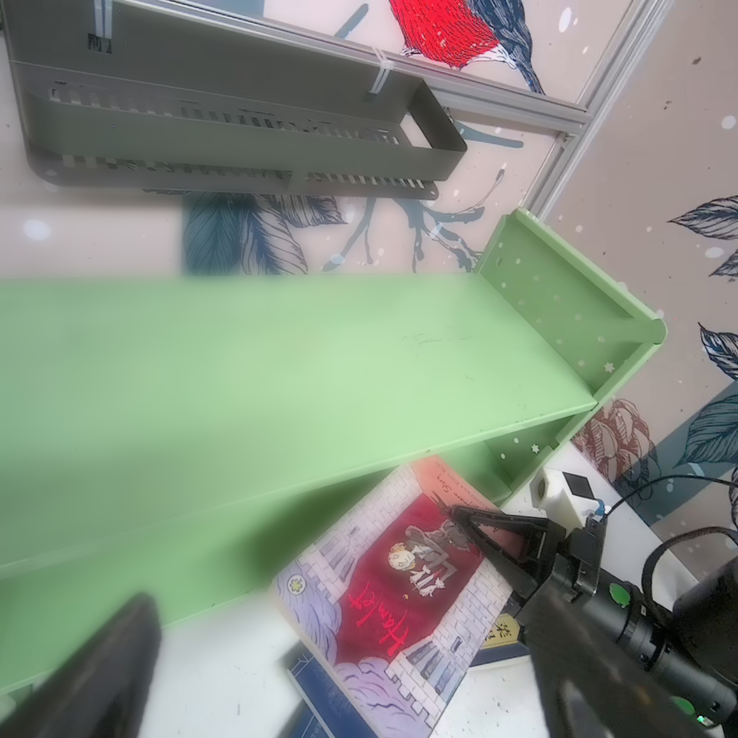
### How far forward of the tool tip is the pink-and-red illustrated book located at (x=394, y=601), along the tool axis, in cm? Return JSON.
{"estimate_cm": 14.1}

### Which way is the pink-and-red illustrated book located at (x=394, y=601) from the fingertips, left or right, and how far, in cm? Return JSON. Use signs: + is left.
{"left_cm": -3.8}

